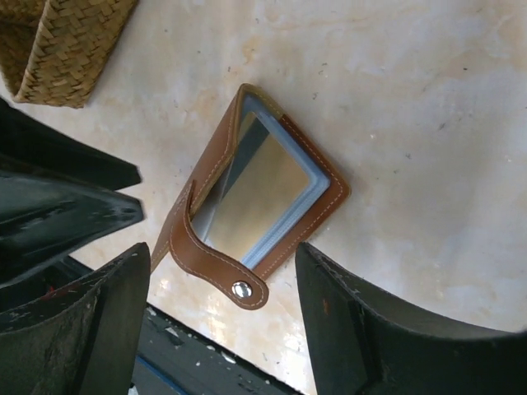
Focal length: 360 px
If you counted objects on each side of the photo's vertical midline, which side's count, right or left, would leave out the wicker tray located at (51, 36)?
[A] left
[B] right
[B] right
In a vertically flipped version of this photo, is the wicker tray located at (51, 36) on the left or right?
[A] left
[B] right
[A] left
